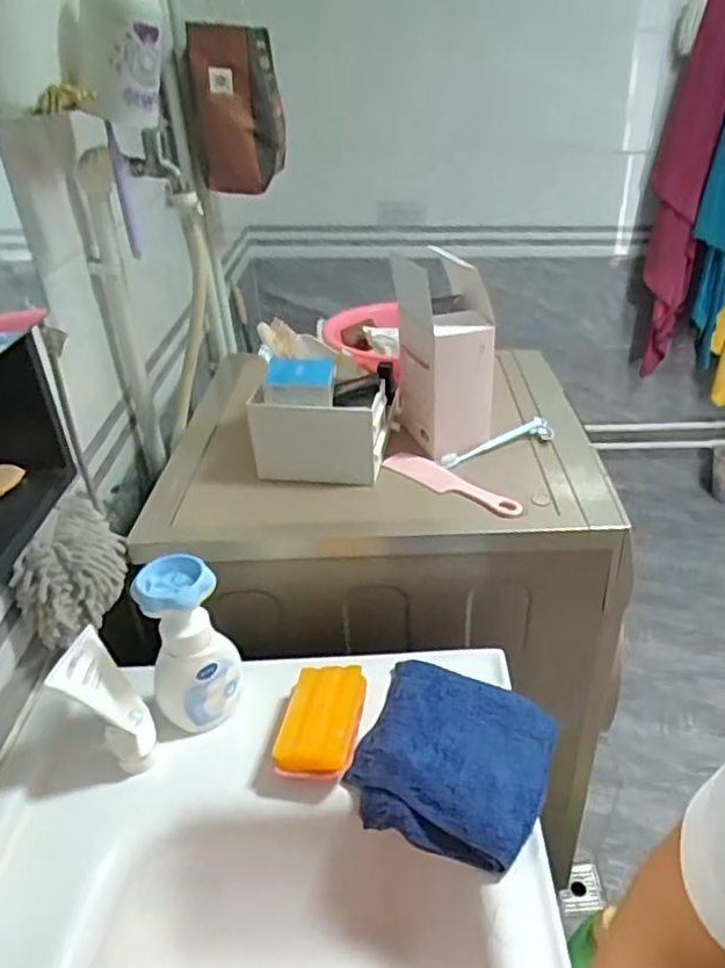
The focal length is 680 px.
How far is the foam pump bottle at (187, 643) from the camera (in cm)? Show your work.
Opposite edges: (167, 555), (209, 731)
True size ~ 18.3 cm
Size in pixels = sqrt((209 - 167)**2 + (731 - 555)**2) = 181 px
Depth = focal length * true size / size in pixels = 680 * 18.3 / 181 = 68.8 cm
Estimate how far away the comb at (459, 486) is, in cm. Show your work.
Opposite edges: (390, 456), (518, 517)
True size ~ 18.5 cm
Size in pixels = sqrt((518 - 390)**2 + (517 - 456)**2) = 142 px
Depth = focal length * true size / size in pixels = 680 * 18.5 / 142 = 88.6 cm
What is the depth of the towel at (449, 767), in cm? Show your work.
Opposite edges: (363, 735), (544, 805)
True size ~ 19.6 cm
Size in pixels = sqrt((544 - 363)**2 + (805 - 735)**2) = 194 px
Depth = focal length * true size / size in pixels = 680 * 19.6 / 194 = 68.7 cm
